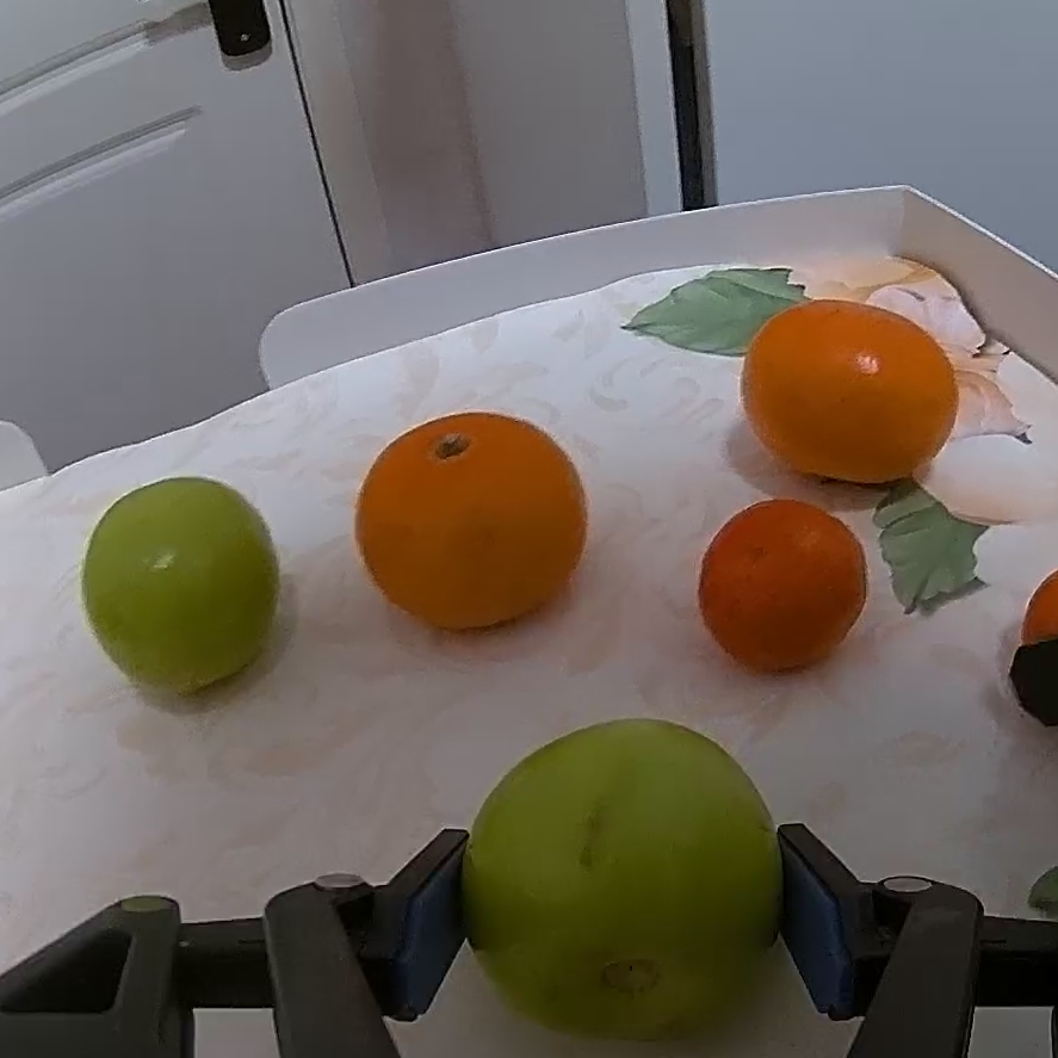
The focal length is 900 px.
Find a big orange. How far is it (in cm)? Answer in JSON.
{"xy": [470, 520], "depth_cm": 20.1}
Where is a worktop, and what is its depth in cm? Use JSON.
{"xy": [41, 777], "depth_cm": 20.2}
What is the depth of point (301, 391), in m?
0.31
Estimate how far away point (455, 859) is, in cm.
13.1
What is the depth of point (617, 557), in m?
0.24
